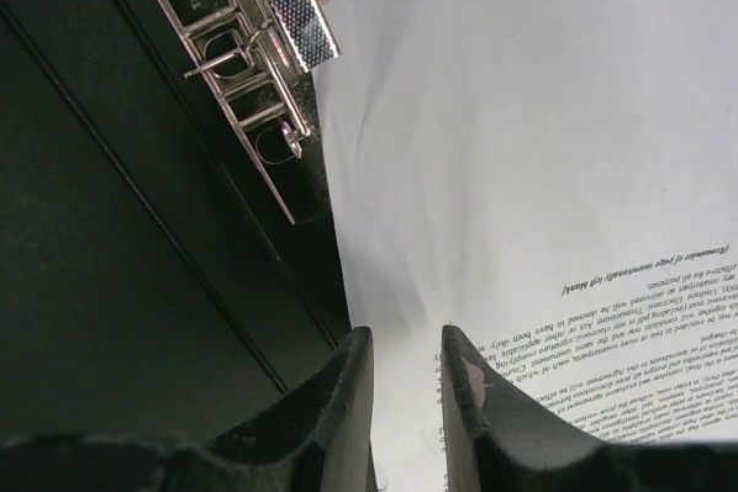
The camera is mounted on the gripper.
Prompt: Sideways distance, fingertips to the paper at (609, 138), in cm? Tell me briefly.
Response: About 6.0cm right.

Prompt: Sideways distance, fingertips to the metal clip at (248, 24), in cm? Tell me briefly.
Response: About 3.3cm left.

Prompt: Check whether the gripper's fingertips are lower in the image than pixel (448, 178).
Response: Yes.

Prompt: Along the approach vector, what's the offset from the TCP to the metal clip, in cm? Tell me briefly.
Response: Looks like 3.4cm.

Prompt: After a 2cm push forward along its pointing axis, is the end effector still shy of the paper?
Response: yes

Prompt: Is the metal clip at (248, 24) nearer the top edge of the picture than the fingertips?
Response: Yes.

